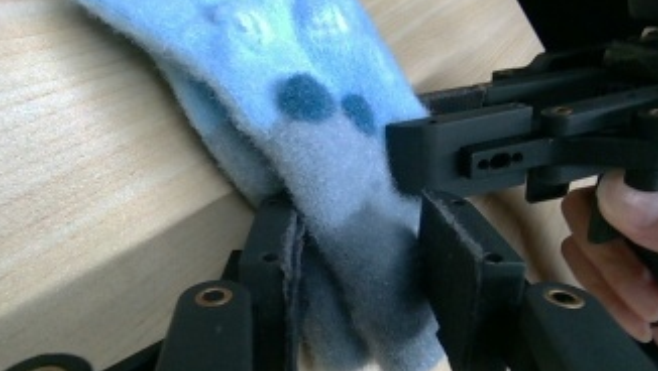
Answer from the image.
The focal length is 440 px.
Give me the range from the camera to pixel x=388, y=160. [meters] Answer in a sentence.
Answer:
Pixel x=388, y=160 lies at roughly 0.106 m from the camera.
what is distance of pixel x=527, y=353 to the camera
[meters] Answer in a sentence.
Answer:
Pixel x=527, y=353 is at a depth of 0.064 m.
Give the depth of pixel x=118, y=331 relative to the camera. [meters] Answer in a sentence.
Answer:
Relative to the camera, pixel x=118, y=331 sits at a depth of 0.080 m.
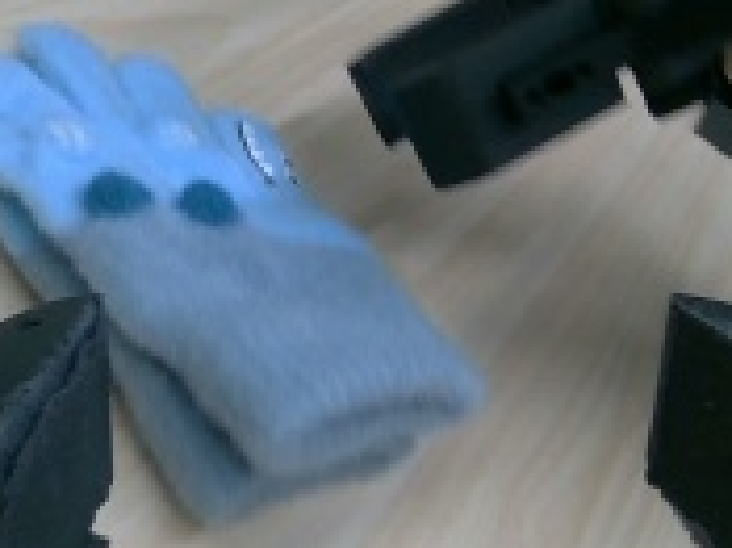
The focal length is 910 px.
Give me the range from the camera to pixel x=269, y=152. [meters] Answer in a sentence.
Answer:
Pixel x=269, y=152 lies at roughly 0.221 m from the camera.
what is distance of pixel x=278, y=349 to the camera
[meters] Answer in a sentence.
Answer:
Pixel x=278, y=349 is at a depth of 0.161 m.
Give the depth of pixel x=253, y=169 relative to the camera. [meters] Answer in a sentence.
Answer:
Relative to the camera, pixel x=253, y=169 sits at a depth of 0.212 m.
